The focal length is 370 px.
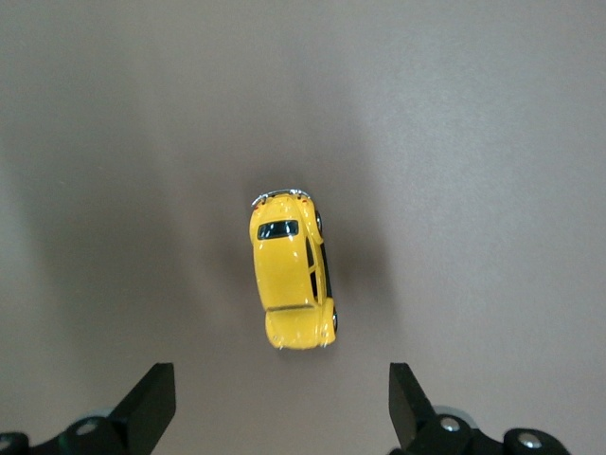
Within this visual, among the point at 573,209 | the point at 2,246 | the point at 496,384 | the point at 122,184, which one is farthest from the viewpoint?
the point at 2,246

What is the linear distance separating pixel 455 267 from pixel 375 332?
70 millimetres

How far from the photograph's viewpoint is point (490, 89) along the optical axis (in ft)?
0.72

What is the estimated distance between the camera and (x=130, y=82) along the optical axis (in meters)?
0.26

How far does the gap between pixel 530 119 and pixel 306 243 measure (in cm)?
15.3

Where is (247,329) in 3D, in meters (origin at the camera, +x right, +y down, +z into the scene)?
(-0.043, 0.073, 0.272)

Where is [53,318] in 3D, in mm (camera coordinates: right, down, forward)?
(-209, 72, 301)

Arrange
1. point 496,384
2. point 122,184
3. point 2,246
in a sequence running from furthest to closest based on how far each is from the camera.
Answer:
point 2,246, point 122,184, point 496,384

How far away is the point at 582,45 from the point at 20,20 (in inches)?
14.52

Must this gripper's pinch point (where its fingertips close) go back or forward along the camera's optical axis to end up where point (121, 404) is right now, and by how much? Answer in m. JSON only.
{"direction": "back", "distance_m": 0.047}

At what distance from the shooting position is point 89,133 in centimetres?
26.8

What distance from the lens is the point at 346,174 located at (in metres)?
0.24

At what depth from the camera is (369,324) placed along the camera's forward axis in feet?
0.84

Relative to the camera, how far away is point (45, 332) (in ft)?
1.00

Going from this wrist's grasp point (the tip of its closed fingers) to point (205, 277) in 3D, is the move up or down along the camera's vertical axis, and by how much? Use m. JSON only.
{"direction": "up", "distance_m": 0.029}

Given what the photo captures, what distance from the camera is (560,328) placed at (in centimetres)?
23.4

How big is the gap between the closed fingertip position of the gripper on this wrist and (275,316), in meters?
0.07

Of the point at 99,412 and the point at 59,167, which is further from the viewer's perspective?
the point at 99,412

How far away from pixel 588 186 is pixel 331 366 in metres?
0.20

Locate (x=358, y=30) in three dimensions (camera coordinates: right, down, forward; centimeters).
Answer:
(3.3, -12.4, 22.6)

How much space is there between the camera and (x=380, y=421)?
266 millimetres

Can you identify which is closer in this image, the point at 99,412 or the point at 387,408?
the point at 387,408

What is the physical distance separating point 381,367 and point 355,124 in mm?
168

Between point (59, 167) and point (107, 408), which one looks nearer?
point (59, 167)

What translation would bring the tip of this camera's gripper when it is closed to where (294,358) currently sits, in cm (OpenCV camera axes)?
(0.2, 3.1, 10.5)

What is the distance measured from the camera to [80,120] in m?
0.27

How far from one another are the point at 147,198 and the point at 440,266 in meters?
0.21
